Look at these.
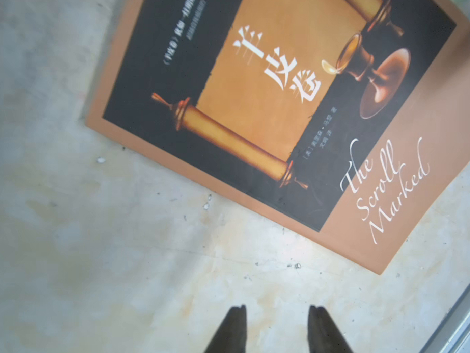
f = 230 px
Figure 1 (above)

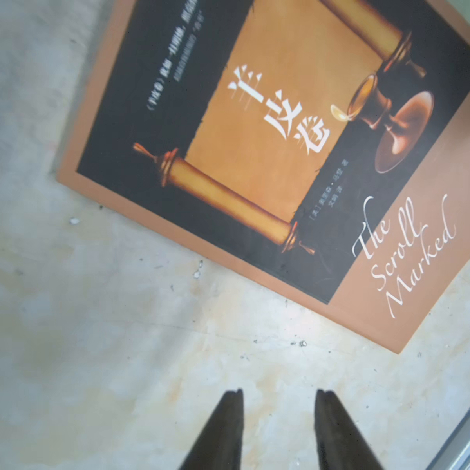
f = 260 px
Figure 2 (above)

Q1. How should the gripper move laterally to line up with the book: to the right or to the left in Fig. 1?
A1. Right

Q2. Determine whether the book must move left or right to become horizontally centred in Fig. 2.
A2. Left

